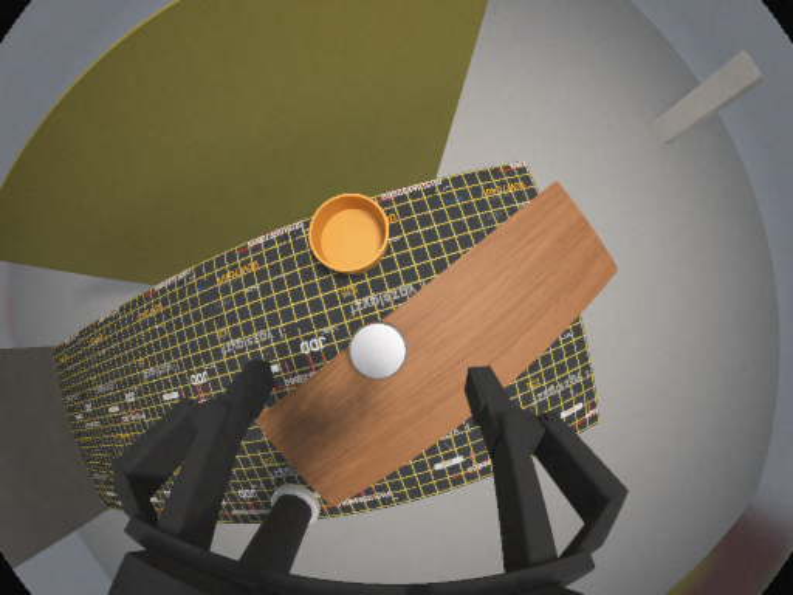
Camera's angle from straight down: 4°
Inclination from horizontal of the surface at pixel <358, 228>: 0°
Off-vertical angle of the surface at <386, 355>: 90°
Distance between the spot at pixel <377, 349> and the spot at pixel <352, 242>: 168 millimeters
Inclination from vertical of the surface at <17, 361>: 0°
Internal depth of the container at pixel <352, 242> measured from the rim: 47 millimeters
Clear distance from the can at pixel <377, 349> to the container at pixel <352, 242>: 74 millimeters
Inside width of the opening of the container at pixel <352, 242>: 107 millimeters
